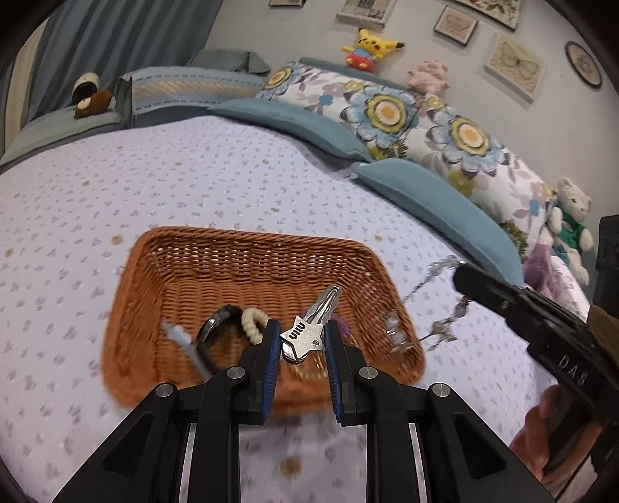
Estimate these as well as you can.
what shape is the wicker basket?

It's a rectangle with rounded corners.

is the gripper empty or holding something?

holding something

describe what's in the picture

A black gripper holds a silver clip with a star on it over a wicker basket of small accessories on a bed, with pillows and plush toys behind.

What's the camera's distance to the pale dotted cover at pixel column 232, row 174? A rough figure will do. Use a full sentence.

From the viewpoint of this photo, the pale dotted cover at pixel column 232, row 174 is 0.49 meters away.

